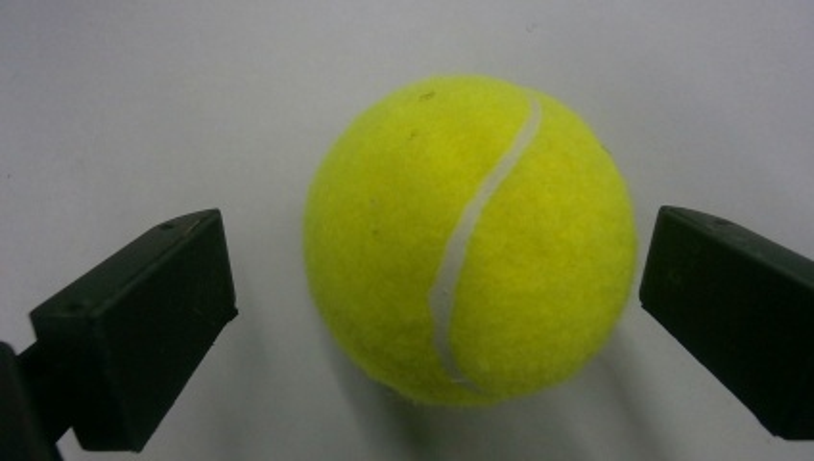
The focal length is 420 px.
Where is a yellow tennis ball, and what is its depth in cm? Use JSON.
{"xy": [471, 231], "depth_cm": 5.9}
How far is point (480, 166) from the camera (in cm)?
6.1
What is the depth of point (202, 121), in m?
0.142
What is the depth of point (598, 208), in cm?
6.4
